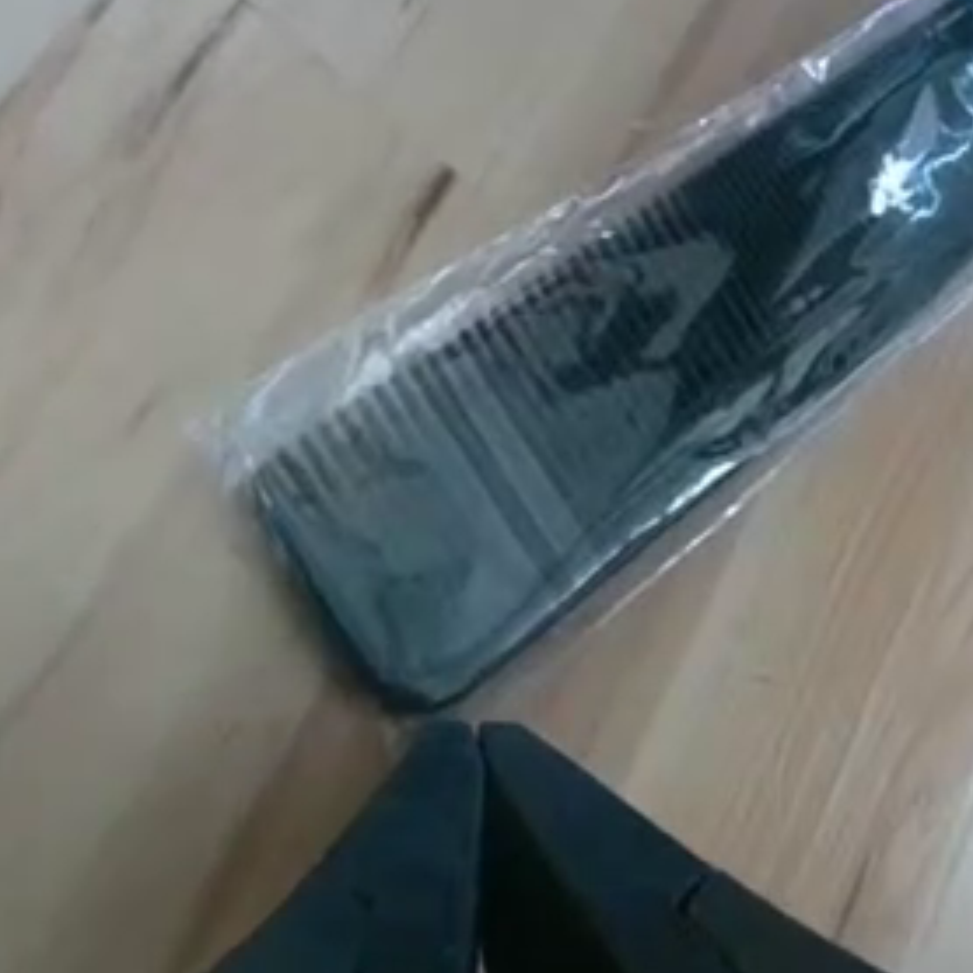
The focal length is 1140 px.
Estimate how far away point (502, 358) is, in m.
0.116
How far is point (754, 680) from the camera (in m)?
0.126
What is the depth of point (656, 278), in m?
0.124
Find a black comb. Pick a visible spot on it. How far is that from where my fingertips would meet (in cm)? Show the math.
Where the fingertips would meet: pixel (490, 775), depth ≈ 11.0 cm
Black comb: pixel (474, 491), depth ≈ 11.2 cm
Ahead = object depth − fingertip depth = 11.2 − 11.0 = 0.2 cm
Right of the fingertips ≈ -0.1 cm
Down from the fingertips ≈ -2.8 cm
Straight-line distance = √(ahead² + right² + down²) = √(0.2² + (-0.1)² + (-2.8)²) = 2.8 cm
